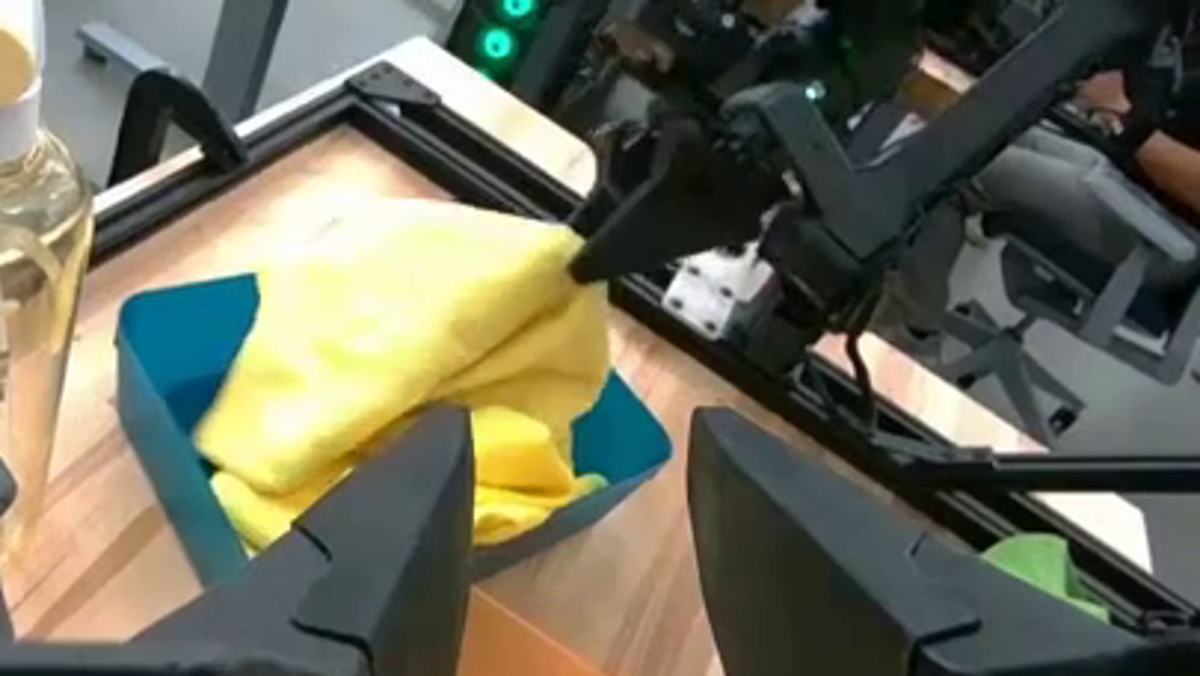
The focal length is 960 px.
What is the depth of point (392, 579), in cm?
6.6
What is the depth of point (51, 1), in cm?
223.1
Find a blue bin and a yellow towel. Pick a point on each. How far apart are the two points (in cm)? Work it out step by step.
Blue bin: pixel (185, 324), depth: about 46.9 cm
Yellow towel: pixel (428, 309), depth: about 45.4 cm
Gap in the image plane: about 12.0 cm
Depth gap = 46.9 - 45.4 = 1.5 cm
Straight-line distance = sqrt(gap in the image plane^2 + depth gap^2) = sqrt(12.0^2 + 1.5^2) = 12.1 cm
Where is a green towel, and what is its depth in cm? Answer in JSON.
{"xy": [1035, 552], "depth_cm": 64.6}
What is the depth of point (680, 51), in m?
0.41
